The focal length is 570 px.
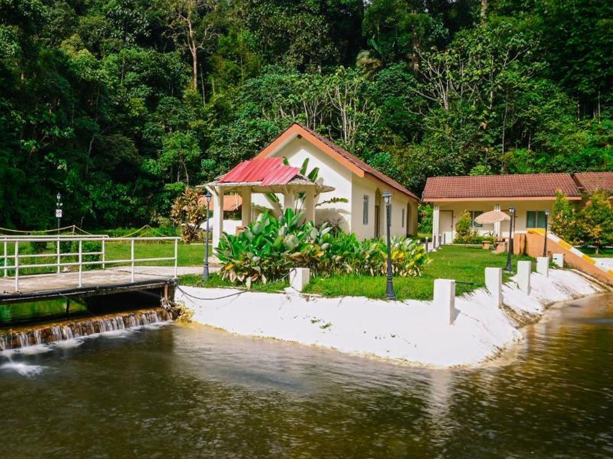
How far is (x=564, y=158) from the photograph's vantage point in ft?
153

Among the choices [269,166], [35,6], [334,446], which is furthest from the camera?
[35,6]

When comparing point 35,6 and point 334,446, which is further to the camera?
point 35,6

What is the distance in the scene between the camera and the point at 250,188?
25648mm

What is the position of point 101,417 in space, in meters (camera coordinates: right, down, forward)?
(-3.22, 2.96, 8.47)

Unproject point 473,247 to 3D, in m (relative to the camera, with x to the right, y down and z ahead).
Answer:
(10.03, 1.18, 37.88)

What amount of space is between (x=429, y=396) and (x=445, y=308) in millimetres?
3636

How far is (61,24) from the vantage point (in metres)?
48.8

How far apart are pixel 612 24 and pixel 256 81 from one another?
29667 millimetres

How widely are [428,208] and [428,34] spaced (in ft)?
73.7

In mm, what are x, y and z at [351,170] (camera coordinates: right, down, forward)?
(1800, -2565, 26119)

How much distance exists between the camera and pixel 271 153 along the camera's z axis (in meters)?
27.8

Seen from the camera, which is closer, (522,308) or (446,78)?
(522,308)

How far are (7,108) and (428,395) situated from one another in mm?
35545

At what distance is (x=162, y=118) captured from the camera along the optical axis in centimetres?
4856

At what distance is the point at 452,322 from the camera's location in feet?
46.2

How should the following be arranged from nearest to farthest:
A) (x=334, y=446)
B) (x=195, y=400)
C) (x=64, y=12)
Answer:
(x=334, y=446) < (x=195, y=400) < (x=64, y=12)

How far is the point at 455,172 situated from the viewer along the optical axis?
153ft

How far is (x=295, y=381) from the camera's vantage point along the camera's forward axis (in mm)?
11132

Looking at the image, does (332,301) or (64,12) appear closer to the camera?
(332,301)

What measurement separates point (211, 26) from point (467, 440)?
60308mm

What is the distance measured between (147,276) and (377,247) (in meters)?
7.42

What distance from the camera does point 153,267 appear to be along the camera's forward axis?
20704 mm
